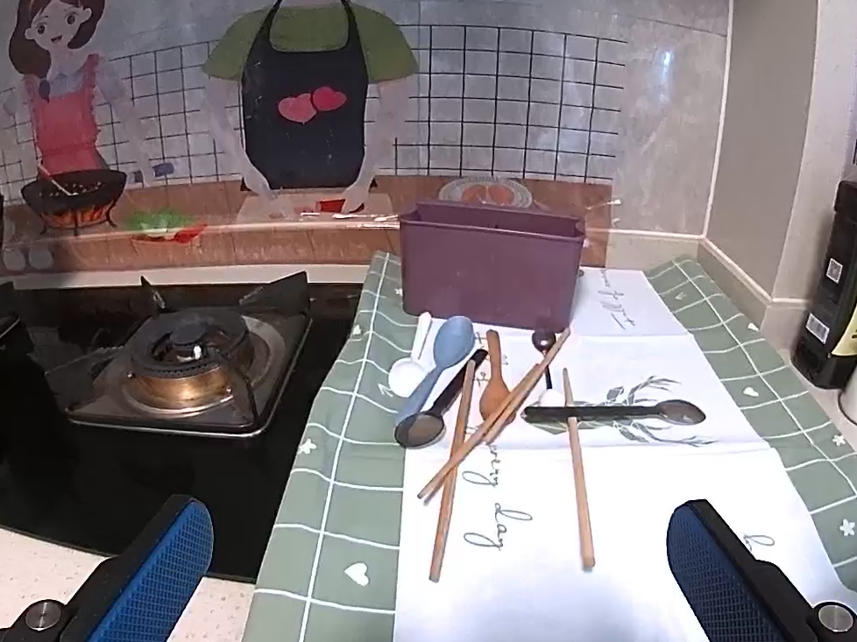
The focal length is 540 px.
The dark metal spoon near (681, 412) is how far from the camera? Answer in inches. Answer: approximately 16.9 in
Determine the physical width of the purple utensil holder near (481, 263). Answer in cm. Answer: approximately 18.1 cm
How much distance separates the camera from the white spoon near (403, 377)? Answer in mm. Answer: approximately 472 mm
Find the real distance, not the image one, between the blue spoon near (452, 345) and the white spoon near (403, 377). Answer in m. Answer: approximately 0.071 m
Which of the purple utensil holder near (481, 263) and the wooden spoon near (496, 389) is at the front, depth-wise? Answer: the wooden spoon
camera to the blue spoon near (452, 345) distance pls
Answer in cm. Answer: approximately 52.0 cm
